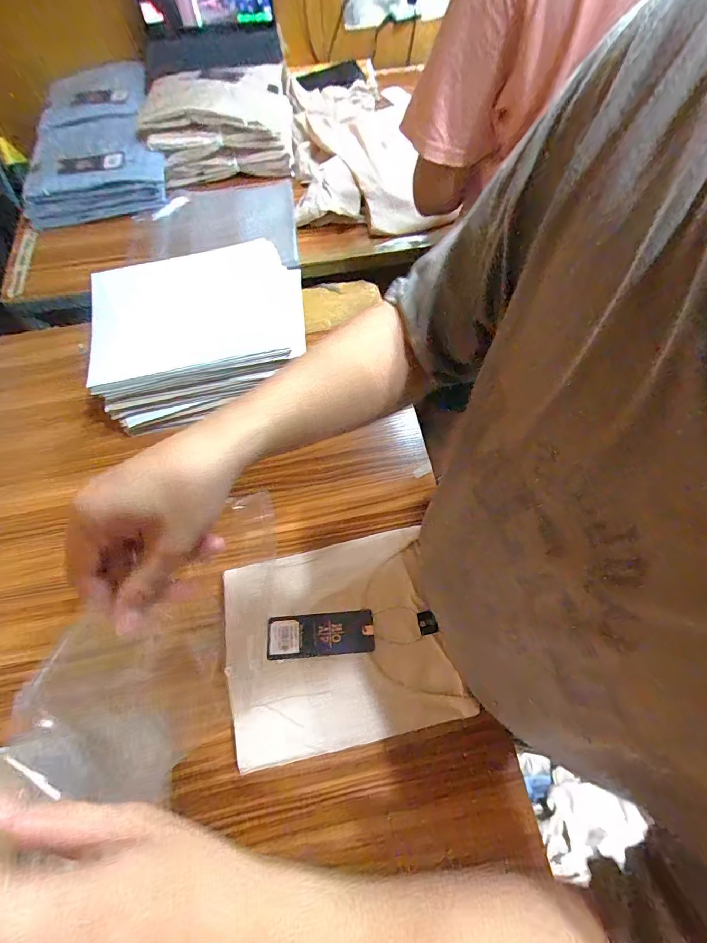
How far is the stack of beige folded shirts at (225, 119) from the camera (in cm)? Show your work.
Opposite edges: (138, 124), (293, 124)
Actual span ≈ 31.5 cm
Apparent span = 293 - 138 = 155 px
Focal length ≈ 410 px
Distance = focal length × actual span / apparent span = 410 × 31.5 / 155 = 83.3 cm
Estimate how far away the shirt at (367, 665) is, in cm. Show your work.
Opposite edges: (236, 765), (479, 705)
Actual span ≈ 28.9 cm
Apparent span = √((479 - 236)² + (765 - 705)²) = 250 px
Distance = focal length × actual span / apparent span = 410 × 28.9 / 250 = 47.4 cm
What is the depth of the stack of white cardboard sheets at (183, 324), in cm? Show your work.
Opposite edges: (90, 338), (305, 338)
Actual span ≈ 31.9 cm
Apparent span = 305 - 90 = 215 px
Distance = focal length × actual span / apparent span = 410 × 31.9 / 215 = 60.8 cm
